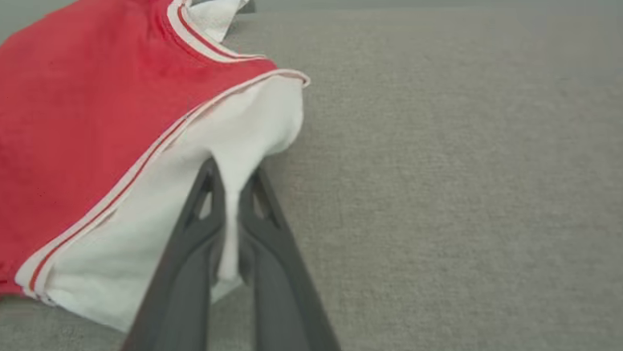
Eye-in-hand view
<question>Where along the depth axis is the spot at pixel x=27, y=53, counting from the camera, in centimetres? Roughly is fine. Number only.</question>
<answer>20</answer>
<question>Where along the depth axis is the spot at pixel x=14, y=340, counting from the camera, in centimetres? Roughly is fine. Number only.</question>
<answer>15</answer>
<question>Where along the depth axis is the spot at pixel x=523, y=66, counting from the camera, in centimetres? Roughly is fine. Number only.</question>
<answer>29</answer>
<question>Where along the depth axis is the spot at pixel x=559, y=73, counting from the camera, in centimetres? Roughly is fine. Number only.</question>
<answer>29</answer>
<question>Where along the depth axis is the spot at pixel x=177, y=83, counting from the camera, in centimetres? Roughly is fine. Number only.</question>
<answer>24</answer>
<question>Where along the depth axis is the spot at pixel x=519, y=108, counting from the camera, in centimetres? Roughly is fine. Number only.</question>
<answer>26</answer>
